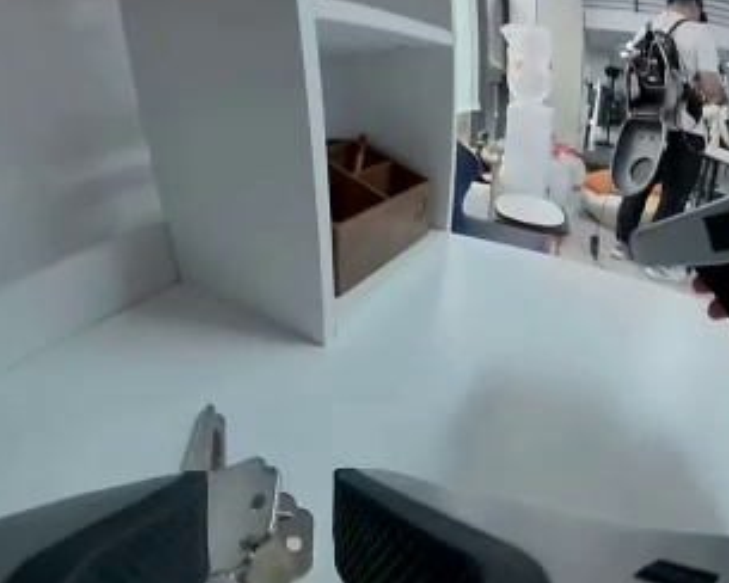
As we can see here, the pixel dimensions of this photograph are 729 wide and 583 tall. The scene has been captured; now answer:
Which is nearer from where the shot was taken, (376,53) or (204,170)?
(204,170)

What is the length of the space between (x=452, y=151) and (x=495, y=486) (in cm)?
36.6

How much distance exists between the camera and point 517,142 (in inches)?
85.74

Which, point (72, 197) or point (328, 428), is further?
point (72, 197)

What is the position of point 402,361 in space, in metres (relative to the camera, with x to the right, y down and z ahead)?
(0.030, 0.054, 0.280)

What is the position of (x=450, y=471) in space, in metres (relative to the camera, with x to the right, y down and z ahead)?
(0.053, 0.102, 0.201)

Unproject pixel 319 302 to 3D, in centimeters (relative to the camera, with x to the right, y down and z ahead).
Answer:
(-3.4, 0.8, 27.5)

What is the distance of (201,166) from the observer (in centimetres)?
28.0

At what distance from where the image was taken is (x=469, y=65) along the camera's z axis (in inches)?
100.66

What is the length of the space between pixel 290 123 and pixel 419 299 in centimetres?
20.5

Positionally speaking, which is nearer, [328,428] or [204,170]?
[328,428]

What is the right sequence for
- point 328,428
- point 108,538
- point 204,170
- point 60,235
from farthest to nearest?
1. point 60,235
2. point 204,170
3. point 328,428
4. point 108,538

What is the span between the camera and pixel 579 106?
9.260 ft

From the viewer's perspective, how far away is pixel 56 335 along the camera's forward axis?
273 mm

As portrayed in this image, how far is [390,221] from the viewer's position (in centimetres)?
37.7

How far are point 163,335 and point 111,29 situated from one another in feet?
1.265

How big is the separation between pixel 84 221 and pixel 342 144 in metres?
0.343

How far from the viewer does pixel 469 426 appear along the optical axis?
23.0cm

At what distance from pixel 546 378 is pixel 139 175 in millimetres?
503

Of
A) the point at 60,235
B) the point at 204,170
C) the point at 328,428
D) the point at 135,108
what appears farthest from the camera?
the point at 135,108

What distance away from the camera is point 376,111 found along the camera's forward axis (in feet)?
1.473

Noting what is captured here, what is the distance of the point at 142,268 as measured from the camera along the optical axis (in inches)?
13.66

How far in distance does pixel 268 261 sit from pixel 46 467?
228 millimetres
